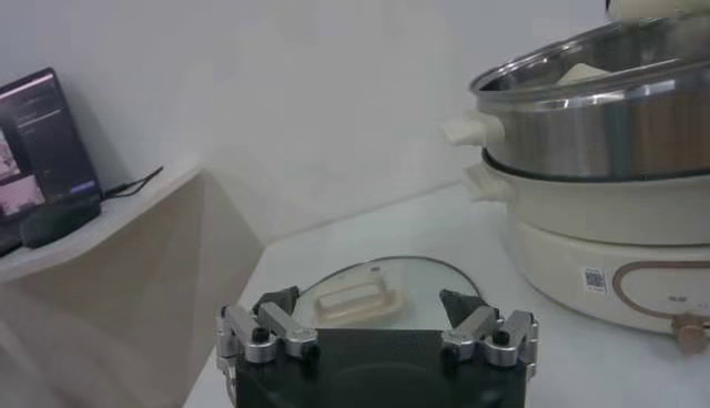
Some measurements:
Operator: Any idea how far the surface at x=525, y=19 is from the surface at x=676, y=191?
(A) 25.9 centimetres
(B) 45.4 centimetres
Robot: B
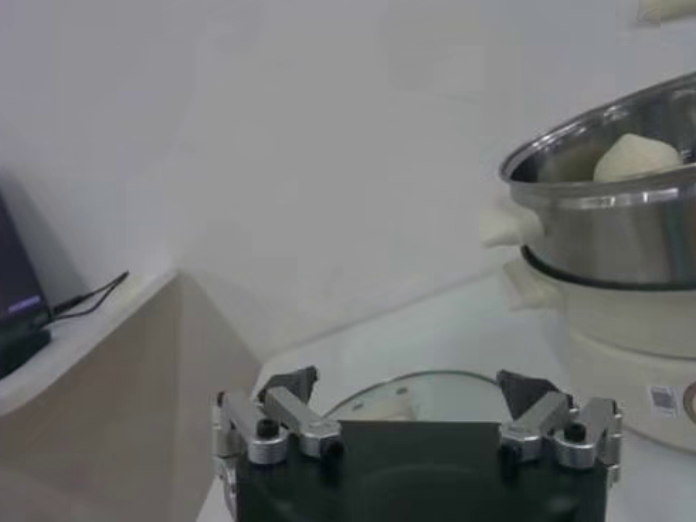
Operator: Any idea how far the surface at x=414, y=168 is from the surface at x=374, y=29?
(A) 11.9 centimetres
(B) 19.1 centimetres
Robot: B
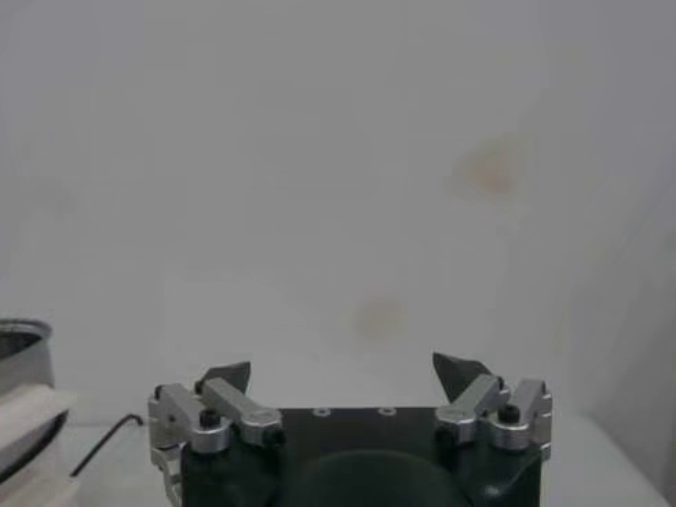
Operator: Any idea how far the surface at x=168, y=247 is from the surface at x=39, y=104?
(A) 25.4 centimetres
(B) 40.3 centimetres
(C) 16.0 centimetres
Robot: A
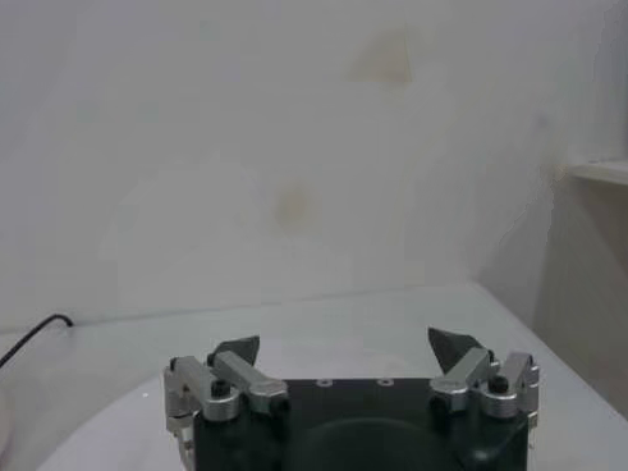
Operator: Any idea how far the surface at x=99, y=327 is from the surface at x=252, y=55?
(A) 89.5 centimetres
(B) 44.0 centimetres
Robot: B
